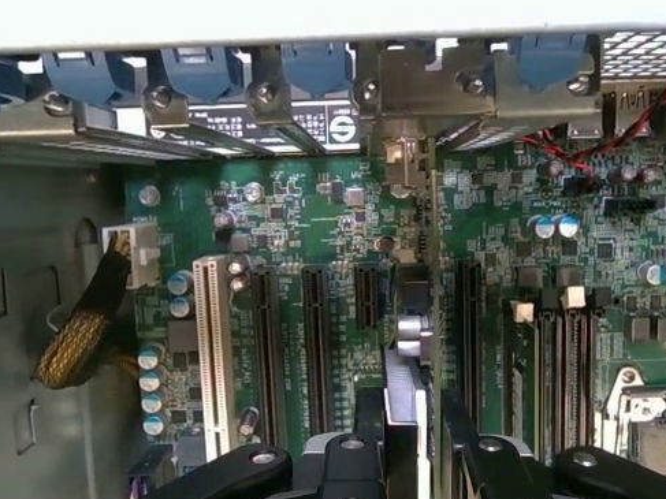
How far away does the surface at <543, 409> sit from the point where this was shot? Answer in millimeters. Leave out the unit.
219
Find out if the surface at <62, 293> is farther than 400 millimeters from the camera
no
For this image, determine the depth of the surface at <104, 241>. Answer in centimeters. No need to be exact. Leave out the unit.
20
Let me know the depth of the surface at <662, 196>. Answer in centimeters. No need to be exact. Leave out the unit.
21
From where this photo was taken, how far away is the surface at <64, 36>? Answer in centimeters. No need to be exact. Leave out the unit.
6
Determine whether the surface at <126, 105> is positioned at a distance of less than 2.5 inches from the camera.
no
